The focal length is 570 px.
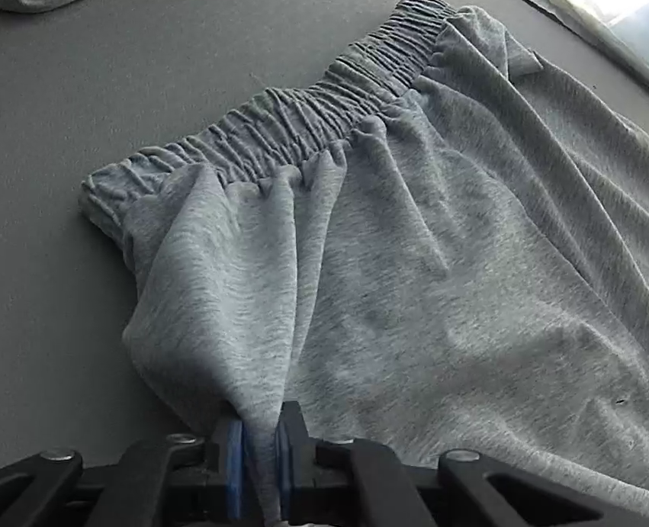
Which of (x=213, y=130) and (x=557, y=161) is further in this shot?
(x=557, y=161)

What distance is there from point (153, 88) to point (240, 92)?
49mm

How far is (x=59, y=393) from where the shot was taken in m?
0.194

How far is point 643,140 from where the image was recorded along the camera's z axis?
1.202 feet

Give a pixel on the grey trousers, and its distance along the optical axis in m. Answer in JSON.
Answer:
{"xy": [452, 274], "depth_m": 0.257}

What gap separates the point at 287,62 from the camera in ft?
1.089

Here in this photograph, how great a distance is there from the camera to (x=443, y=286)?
251 millimetres

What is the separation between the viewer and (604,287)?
28.6 centimetres

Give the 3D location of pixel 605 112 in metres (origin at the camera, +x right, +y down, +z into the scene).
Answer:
(0.208, -0.109, 0.370)

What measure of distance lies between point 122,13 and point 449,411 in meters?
0.299

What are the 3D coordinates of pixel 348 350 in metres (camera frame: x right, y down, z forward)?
(0.010, 0.034, 0.223)

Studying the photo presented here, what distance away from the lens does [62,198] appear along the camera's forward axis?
0.239 meters

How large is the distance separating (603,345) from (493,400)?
7.3cm

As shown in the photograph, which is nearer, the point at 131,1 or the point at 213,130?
the point at 213,130

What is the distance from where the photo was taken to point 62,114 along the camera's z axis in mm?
264

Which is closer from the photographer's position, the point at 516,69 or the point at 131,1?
the point at 131,1

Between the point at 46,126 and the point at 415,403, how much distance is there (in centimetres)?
21.9

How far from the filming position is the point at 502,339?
9.54 inches
